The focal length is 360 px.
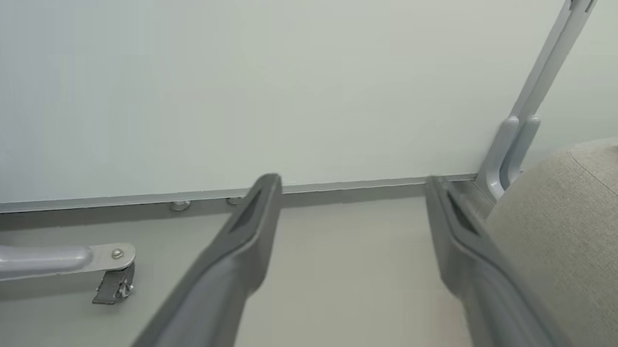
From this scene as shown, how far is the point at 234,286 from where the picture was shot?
0.077 meters

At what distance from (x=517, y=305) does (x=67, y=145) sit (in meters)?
0.641

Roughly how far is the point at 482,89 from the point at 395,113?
186 millimetres

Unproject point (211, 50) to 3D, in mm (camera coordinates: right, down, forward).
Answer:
(-137, -177, 518)

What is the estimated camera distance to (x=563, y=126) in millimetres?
797

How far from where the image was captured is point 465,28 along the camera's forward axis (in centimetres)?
58.2

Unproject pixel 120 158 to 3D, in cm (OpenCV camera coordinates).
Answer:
(-29.6, -2.6, 59.4)

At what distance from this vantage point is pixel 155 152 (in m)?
0.604

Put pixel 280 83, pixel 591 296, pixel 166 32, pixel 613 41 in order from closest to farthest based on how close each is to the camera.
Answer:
pixel 591 296
pixel 166 32
pixel 280 83
pixel 613 41

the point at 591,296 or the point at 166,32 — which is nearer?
the point at 591,296

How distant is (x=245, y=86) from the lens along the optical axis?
1.851 feet

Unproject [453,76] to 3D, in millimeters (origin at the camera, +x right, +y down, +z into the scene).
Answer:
(271, -182, 639)

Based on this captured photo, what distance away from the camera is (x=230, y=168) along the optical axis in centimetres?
65.7

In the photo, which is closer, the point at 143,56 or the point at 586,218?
the point at 586,218

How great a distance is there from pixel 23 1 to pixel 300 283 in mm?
549

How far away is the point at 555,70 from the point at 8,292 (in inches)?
41.23

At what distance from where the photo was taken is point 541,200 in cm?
45.6

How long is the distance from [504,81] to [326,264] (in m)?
0.501

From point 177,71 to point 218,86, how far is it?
60 millimetres

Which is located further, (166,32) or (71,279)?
(71,279)

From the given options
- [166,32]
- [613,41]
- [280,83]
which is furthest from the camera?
[613,41]

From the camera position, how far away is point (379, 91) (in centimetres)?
62.2

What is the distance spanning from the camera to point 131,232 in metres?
0.683
